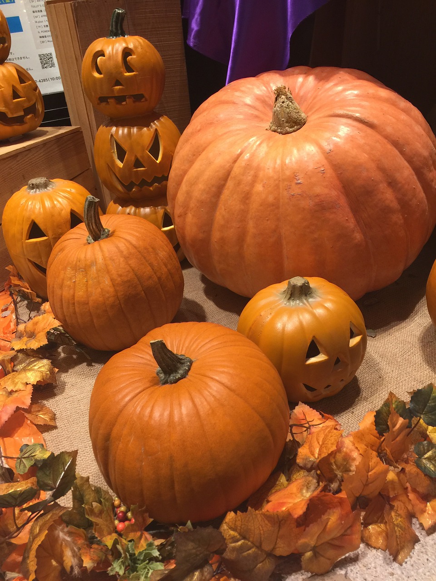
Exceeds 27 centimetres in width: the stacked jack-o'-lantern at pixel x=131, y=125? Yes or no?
no
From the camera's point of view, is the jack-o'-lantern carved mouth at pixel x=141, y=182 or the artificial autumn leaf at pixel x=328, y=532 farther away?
the jack-o'-lantern carved mouth
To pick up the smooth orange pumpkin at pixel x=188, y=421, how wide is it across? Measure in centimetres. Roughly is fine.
~25 centimetres
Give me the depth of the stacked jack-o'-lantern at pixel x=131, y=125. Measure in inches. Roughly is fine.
~53 inches
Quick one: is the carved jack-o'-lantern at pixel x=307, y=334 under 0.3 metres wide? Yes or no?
yes
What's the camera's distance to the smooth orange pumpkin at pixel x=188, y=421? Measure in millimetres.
~823 millimetres
